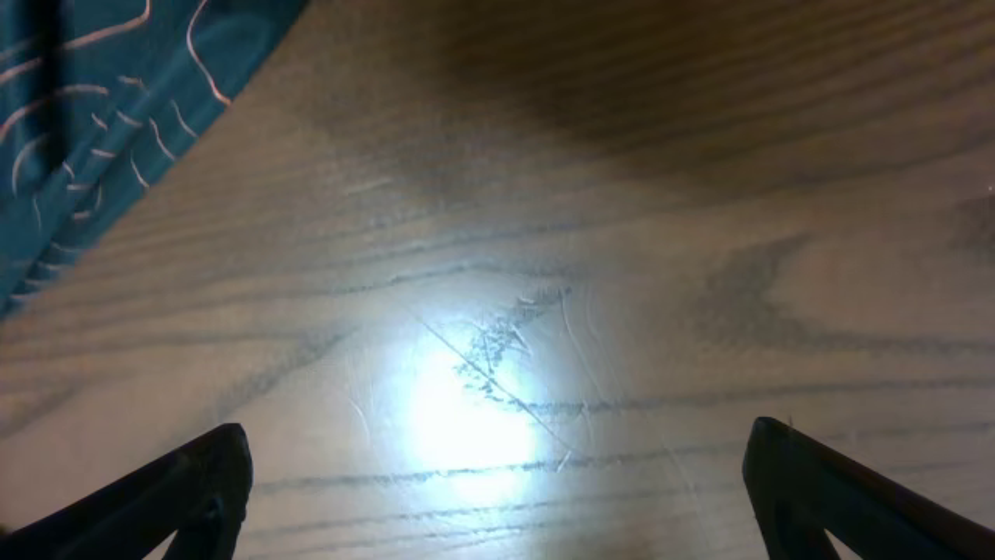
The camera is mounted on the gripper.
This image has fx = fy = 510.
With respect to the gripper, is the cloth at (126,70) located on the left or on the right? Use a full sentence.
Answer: Relative to the gripper, the cloth at (126,70) is on the left.
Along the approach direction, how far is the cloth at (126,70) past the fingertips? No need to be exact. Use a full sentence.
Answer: For the fingertips to be even with the cloth at (126,70), the arm must advance 4 in.
